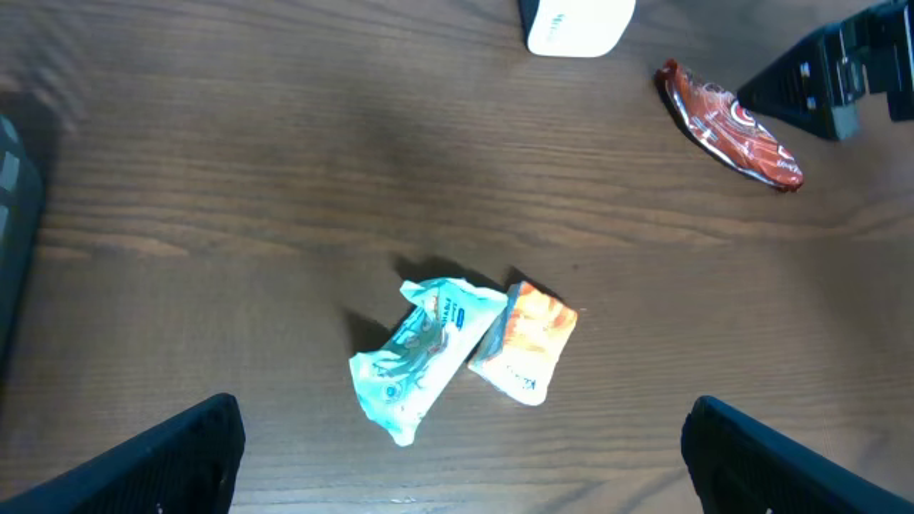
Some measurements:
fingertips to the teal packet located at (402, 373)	20.8 cm
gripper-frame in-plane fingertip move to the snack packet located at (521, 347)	4.2 cm right, 12.4 cm down
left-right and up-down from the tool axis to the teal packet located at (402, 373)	3.8 cm left, 12.5 cm down
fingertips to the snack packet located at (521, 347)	23.0 cm
